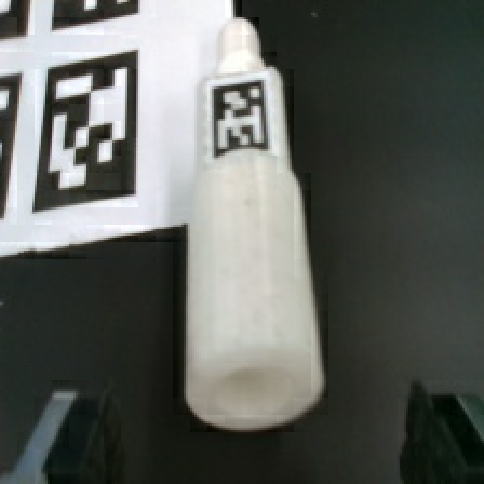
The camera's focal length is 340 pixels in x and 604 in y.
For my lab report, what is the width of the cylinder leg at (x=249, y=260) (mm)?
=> 39 mm
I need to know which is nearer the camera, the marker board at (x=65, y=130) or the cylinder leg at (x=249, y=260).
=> the cylinder leg
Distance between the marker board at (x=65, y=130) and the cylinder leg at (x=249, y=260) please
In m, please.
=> 0.117 m
